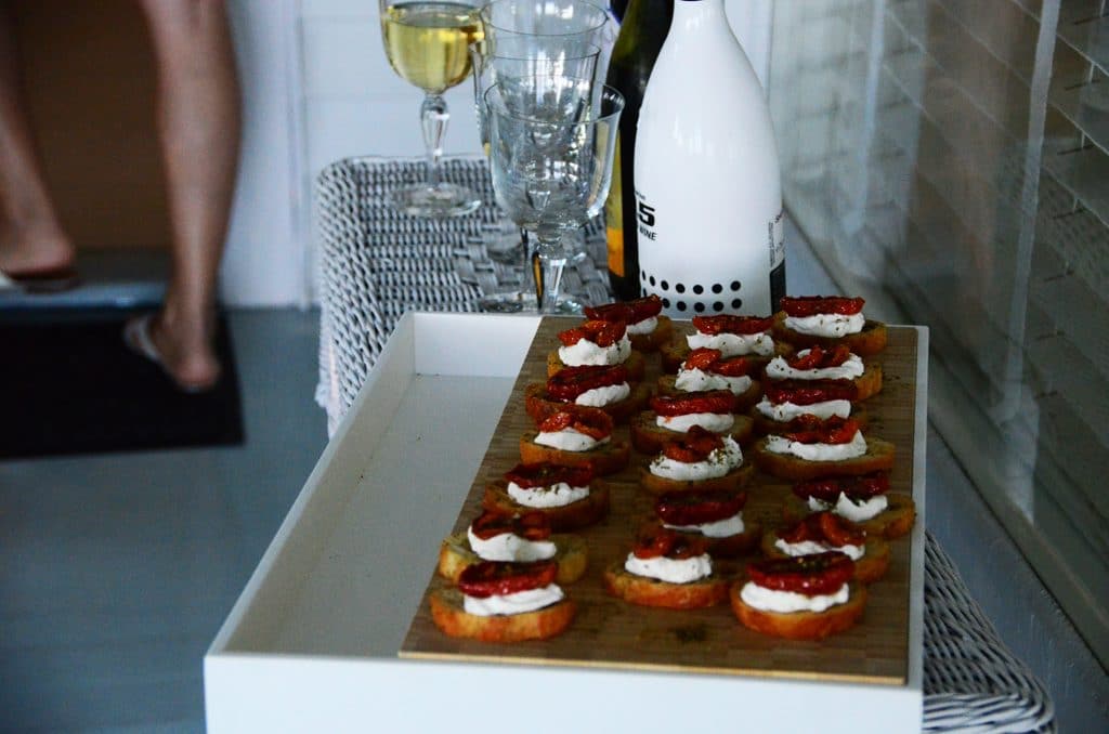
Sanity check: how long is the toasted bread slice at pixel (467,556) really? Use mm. approximately 73 mm
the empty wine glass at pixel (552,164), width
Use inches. approximately 3.0 in
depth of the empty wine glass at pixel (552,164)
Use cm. approximately 142.0 cm
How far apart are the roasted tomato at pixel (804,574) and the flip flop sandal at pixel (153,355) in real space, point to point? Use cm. approximately 199.9 cm
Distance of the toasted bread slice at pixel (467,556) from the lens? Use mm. approximately 1123 mm
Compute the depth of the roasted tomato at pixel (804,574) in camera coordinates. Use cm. approximately 108.2 cm
